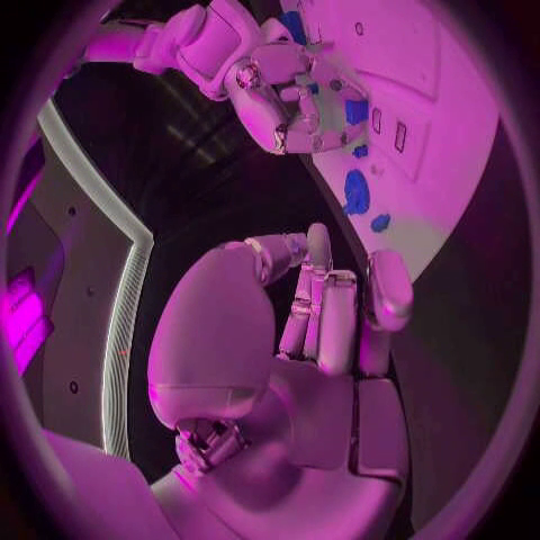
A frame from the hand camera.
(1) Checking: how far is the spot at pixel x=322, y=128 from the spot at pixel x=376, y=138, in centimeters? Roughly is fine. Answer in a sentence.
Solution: The straight-line distance between the spot at pixel x=322, y=128 and the spot at pixel x=376, y=138 is 17 cm.
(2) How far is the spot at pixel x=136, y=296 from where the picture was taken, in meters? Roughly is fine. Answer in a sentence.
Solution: Measured from the camera, the spot at pixel x=136, y=296 is 1.07 m away.
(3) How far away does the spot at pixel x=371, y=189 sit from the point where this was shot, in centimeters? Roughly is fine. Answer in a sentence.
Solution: The z-distance from the camera to the spot at pixel x=371, y=189 is 18 cm.
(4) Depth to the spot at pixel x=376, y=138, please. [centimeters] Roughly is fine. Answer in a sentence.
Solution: Along the camera's viewing axis, the spot at pixel x=376, y=138 is 13 cm out.
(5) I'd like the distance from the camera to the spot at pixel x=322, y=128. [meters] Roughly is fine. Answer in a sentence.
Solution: From where the picture was taken, the spot at pixel x=322, y=128 is about 0.25 m away.
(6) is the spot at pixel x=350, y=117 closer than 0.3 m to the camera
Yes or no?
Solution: Yes
